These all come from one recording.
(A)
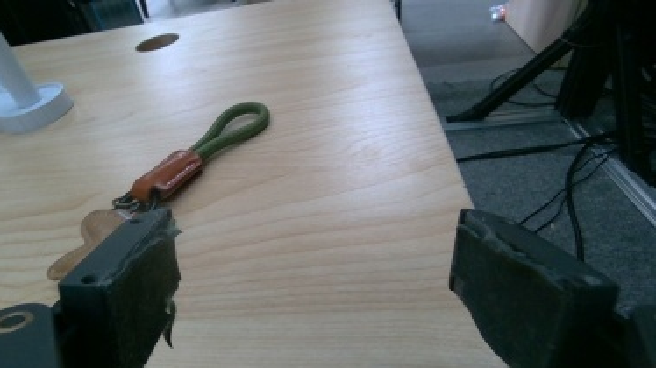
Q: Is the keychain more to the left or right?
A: Left
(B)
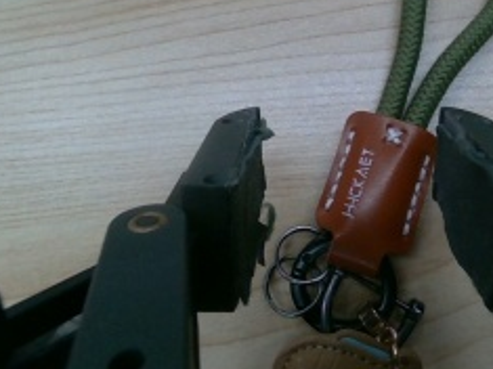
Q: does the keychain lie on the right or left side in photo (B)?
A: Right
